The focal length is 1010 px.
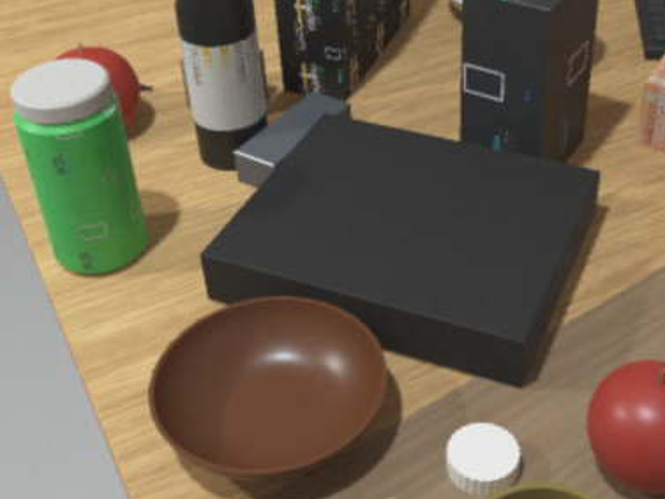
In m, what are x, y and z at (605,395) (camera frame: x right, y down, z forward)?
(0.150, 0.080, 0.548)

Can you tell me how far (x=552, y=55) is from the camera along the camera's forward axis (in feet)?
2.334

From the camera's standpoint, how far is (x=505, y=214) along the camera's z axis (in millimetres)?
700

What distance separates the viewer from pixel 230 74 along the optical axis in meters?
0.780

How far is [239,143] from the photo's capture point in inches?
32.30

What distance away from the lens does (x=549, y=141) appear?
76.6cm

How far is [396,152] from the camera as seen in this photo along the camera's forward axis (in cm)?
76.7

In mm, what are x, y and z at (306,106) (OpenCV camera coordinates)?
(-22, -121, 850)

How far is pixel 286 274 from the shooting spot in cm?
66.6

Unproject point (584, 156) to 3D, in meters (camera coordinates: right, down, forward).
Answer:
(0.209, -0.078, 0.823)

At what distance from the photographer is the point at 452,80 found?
0.929 meters

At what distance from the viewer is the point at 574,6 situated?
2.347 feet
